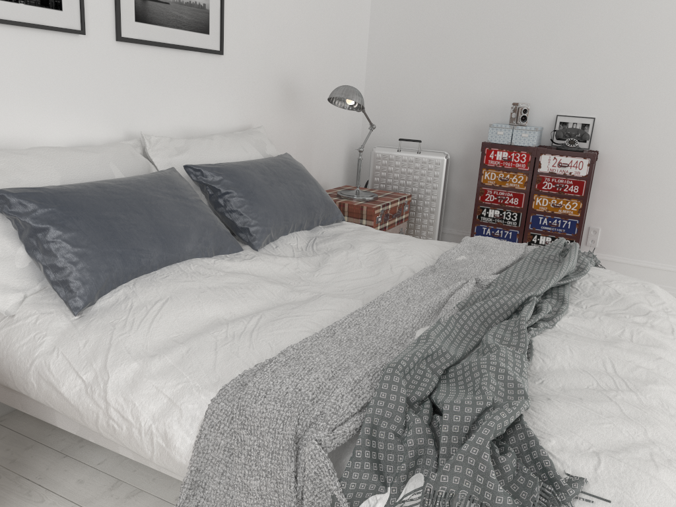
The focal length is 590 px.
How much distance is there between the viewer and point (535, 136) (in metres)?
4.00

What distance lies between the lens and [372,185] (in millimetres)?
4539

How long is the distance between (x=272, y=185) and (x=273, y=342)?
1229 millimetres

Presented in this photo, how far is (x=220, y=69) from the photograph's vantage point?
311 centimetres

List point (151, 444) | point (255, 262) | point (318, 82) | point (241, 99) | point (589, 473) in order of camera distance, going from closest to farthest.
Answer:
1. point (589, 473)
2. point (151, 444)
3. point (255, 262)
4. point (241, 99)
5. point (318, 82)

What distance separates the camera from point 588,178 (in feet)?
12.8

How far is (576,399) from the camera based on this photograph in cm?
146

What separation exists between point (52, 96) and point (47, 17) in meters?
0.28

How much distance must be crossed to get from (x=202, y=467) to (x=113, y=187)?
3.56 feet

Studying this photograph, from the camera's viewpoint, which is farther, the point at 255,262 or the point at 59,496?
the point at 255,262

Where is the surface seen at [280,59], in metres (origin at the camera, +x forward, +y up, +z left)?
(3.61, 1.20, 0.35)

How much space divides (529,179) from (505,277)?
202 cm

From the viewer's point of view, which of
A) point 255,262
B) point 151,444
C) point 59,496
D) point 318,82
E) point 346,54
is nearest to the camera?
point 151,444

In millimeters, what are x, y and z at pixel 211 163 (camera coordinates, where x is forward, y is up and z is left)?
(2684, 413, 580)

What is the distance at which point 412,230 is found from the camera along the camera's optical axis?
4533mm

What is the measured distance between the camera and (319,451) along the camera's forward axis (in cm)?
117

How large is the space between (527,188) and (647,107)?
92 cm

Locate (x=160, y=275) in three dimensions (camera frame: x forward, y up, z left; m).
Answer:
(1.92, -0.07, 0.58)

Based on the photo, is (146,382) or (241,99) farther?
(241,99)

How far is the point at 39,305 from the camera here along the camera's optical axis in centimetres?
172

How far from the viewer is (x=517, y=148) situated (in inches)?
160

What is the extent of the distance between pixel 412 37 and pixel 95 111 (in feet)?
9.20
